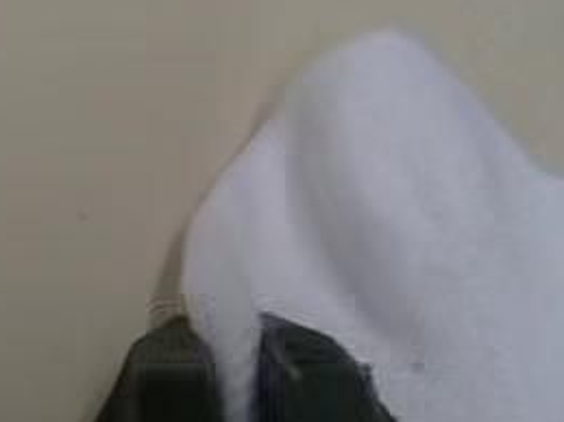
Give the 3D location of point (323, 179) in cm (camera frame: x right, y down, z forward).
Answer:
(0.5, -0.4, 10.3)

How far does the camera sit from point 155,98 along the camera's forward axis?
0.116 metres

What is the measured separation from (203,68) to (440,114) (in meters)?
0.032

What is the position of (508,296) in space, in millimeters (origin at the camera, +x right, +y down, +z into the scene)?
(25, 10, 102)

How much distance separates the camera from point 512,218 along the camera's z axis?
0.356 ft

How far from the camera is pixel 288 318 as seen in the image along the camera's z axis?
9.4 centimetres

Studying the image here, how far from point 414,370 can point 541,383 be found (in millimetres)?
15

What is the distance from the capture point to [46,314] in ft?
0.319

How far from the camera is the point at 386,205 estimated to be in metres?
0.101

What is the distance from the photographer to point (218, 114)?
0.382 ft

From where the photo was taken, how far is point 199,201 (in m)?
0.107

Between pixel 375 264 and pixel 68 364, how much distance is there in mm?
37

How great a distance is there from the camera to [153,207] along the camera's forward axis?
106 millimetres

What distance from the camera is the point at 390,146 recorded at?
105 millimetres

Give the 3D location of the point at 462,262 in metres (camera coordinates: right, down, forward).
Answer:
(0.020, 0.006, 0.102)
